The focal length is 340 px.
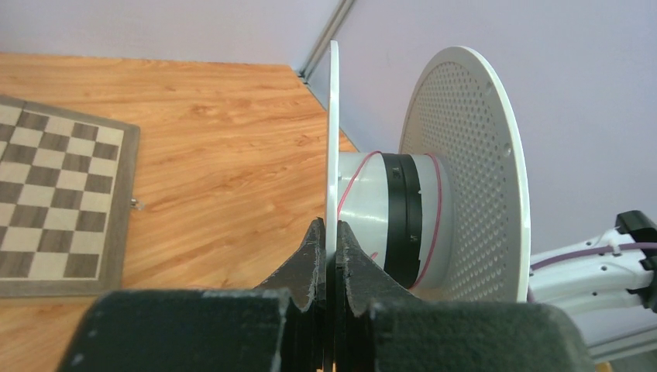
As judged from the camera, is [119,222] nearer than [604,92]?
Yes

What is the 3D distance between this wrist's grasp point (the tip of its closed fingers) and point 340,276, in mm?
60

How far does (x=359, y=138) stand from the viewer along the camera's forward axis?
3.286ft

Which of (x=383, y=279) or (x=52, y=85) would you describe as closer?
(x=383, y=279)

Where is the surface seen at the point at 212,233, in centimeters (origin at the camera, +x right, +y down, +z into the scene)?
(-19.5, 7.1, 53.4)

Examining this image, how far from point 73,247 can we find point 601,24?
2.966ft

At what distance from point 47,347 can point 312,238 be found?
0.406m

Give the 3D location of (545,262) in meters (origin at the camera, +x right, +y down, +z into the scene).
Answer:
(0.271, 0.094, 0.427)

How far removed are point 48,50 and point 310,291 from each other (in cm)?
73.7

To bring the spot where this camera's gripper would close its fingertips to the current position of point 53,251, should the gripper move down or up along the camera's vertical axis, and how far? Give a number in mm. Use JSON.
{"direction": "down", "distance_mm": 55}

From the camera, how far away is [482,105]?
137 millimetres

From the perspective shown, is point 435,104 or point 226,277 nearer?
point 435,104

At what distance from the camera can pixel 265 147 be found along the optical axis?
72.2 cm

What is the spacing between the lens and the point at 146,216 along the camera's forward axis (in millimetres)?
492

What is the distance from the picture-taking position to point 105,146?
1.630 feet

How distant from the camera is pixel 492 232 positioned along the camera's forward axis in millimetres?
125

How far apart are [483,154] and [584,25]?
695 mm

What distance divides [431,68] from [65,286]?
0.437 m

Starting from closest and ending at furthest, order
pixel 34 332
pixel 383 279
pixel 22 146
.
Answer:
pixel 383 279
pixel 34 332
pixel 22 146

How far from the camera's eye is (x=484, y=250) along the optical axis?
0.130 m

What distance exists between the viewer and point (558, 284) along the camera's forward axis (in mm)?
411

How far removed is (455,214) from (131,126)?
0.559 metres

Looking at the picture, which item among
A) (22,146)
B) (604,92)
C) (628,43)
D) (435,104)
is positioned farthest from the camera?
(604,92)

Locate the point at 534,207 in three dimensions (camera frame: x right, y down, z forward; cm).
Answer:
(45.1, 4.1, 74.9)

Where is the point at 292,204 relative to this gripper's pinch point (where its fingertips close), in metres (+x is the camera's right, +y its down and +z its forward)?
(-0.082, 0.012, 0.516)

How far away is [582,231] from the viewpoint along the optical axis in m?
0.702

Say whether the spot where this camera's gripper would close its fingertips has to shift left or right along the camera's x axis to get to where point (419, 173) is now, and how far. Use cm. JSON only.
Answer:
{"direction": "right", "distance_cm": 4.5}
